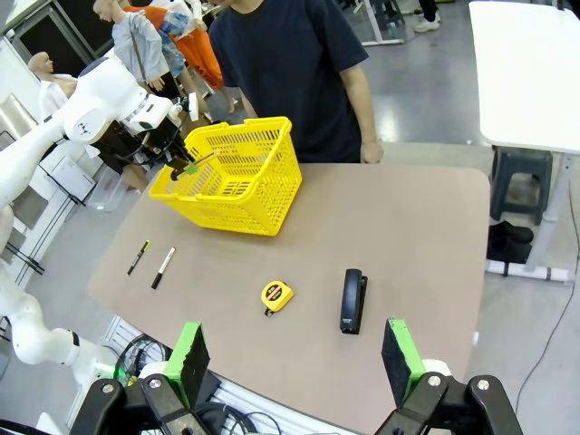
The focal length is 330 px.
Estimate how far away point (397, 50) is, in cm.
285.1
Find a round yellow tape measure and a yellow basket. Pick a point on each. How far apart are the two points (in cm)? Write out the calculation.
Round yellow tape measure: pixel (276, 294), depth ≈ 67.8 cm
Yellow basket: pixel (258, 177), depth ≈ 65.3 cm
Offset in the image plane ≈ 24.3 cm
Depth offset = 67.8 - 65.3 = 2.5 cm
Total distance = √(offset in the image plane² + depth offset²) = √(24.3² + 2.5²) = 24.4 cm
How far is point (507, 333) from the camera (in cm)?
118.1
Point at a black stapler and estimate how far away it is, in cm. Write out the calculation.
Position in the image: (355, 283)
Opposite edges: (348, 332), (357, 270)
Apparent span = √((357 - 348)² + (332 - 270)²) = 63 px
True span ≈ 11.6 cm
Distance = focal length × true span / apparent span = 330 × 11.6 / 63 = 60.8 cm
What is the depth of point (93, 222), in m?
3.160
